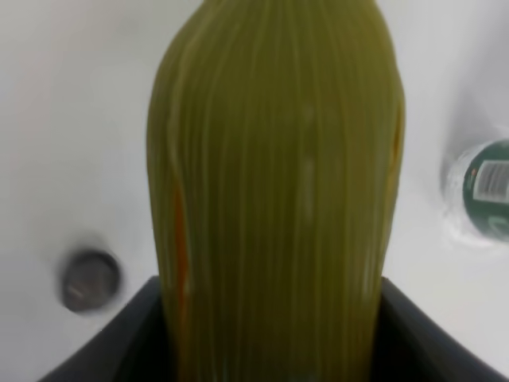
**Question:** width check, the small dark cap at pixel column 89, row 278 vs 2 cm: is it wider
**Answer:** Yes.

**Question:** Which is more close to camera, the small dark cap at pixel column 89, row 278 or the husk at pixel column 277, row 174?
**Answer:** The husk.

